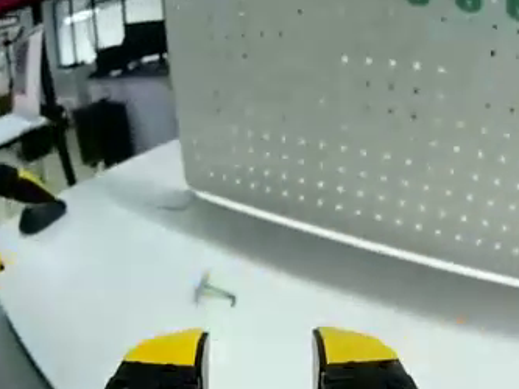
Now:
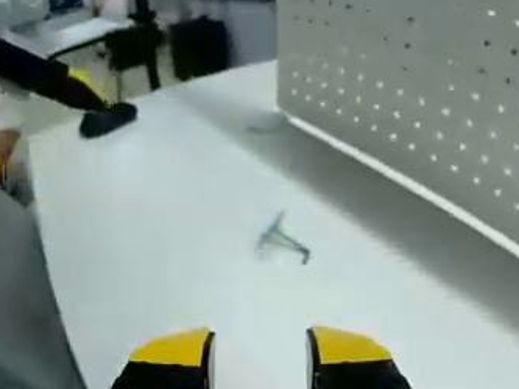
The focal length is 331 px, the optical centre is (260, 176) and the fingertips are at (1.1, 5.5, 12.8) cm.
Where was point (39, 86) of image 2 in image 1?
out of view
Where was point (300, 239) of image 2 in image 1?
[227, 288]
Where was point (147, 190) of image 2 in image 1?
[93, 273]
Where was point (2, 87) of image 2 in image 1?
out of view
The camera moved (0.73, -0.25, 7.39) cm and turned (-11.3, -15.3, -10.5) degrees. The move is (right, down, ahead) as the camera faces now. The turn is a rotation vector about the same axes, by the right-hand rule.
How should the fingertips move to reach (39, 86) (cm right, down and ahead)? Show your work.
Same point in image 1: out of view, so can't triangulate
Depth by eye ≈ 20.2 cm
Right of the camera ≈ -16.6 cm
Down from the camera ≈ -6.8 cm
Offset = (right, down, depth) − fingertips = (-16.6, -6.8, 20.2) − (1.1, 5.5, 12.8) = (-17.7, -12.3, 7.4) cm
Would closing now pinch that exact spot? no
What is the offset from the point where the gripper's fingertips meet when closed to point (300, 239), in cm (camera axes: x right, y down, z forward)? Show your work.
Same point in image 1: (227, 288)
Lens distortion: too large to triangulate
Depth by eye ≈ 28.6 cm
Right of the camera ≈ 3.5 cm
Down from the camera ≈ 5.6 cm
Offset = (right, down, depth) − fingertips = (3.5, 5.6, 28.6) − (1.1, 5.5, 12.8) = (2.4, 0.1, 15.8) cm
Would closing now pinch that exact spot? no
